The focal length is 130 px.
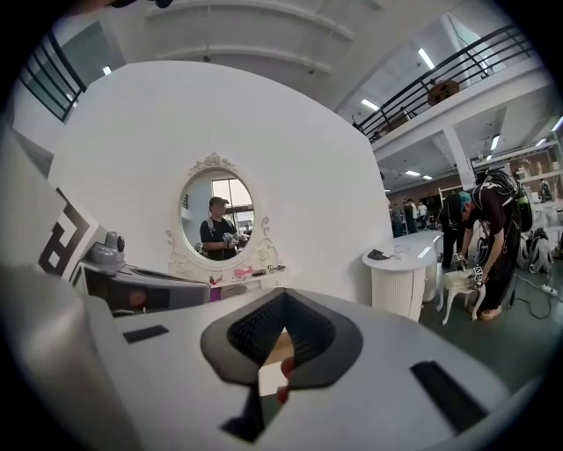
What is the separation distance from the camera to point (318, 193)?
0.962 m

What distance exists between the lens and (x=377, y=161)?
280.6cm

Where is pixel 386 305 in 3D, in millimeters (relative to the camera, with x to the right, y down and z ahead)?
(711, 566, 712)

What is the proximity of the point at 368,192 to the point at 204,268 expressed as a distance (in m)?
1.494

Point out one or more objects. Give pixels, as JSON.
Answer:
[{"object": "mirror", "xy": [221, 232]}]

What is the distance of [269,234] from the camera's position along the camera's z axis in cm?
80.4

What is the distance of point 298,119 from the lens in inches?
38.61

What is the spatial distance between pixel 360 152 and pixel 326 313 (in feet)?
5.306

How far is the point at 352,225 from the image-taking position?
106.0 centimetres

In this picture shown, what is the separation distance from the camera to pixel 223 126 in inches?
29.49

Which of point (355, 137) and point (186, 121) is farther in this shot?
point (355, 137)

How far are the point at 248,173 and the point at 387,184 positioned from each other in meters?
6.615

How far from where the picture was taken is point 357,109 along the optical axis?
12.135ft

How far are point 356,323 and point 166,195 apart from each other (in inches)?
36.90

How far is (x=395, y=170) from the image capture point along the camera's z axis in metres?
3.586

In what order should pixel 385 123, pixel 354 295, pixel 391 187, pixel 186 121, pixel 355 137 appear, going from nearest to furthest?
pixel 186 121
pixel 354 295
pixel 355 137
pixel 385 123
pixel 391 187

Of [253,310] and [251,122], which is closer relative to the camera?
[253,310]

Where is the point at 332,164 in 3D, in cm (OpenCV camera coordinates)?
(41.1, -51.6, 104.8)
